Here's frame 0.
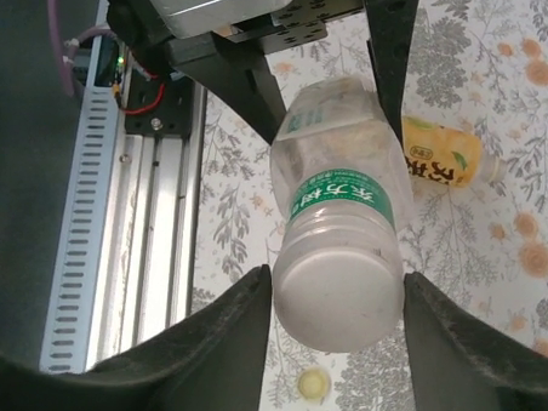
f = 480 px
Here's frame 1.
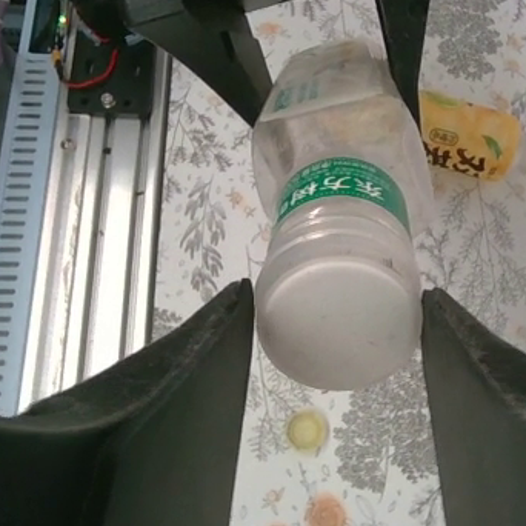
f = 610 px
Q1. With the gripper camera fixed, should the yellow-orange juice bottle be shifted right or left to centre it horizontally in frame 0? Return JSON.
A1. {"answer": "left"}

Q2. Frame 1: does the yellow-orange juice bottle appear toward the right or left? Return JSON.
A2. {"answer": "right"}

